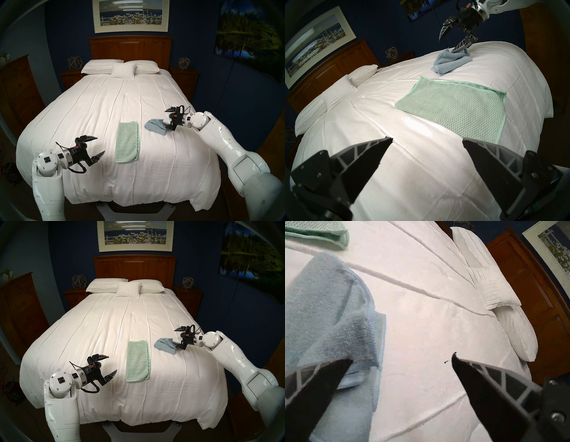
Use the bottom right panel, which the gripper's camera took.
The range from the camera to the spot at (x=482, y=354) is 48.5 centimetres.
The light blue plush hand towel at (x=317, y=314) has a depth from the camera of 12.1 centimetres.
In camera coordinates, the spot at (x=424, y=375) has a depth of 23.1 centimetres.
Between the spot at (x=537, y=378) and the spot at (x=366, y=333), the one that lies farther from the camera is the spot at (x=537, y=378).
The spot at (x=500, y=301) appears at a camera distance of 104.8 centimetres.
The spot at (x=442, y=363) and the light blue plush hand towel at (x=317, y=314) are 21.2 centimetres apart.
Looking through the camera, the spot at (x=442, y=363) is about 28.5 centimetres away.
